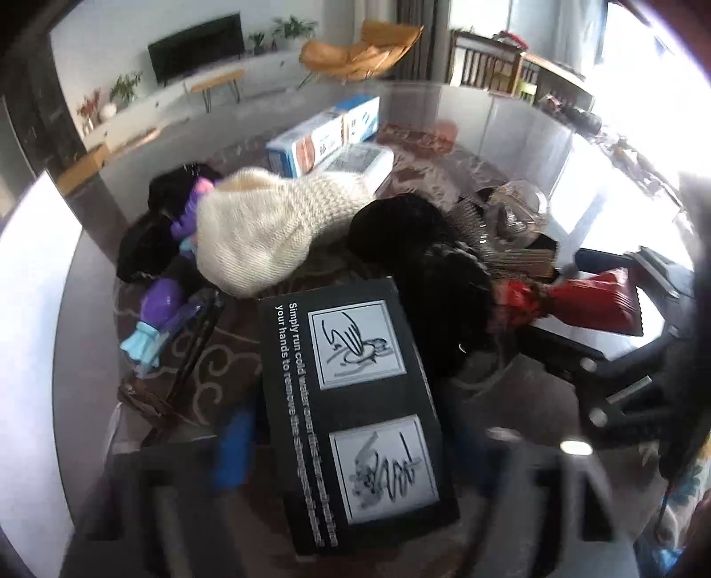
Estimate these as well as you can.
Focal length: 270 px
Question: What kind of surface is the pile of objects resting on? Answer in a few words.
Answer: A shiny, dark tabletop

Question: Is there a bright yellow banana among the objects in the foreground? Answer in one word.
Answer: No

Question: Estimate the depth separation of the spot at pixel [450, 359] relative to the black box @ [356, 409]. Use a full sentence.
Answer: How much farther the spot at pixel [450, 359] is than the black box @ [356, 409] from the camera: 2.5 centimeters.

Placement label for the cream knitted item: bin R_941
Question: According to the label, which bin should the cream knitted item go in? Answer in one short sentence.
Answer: It should go in bin R_941.

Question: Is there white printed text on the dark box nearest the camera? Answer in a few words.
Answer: Yes, white text is printed on it

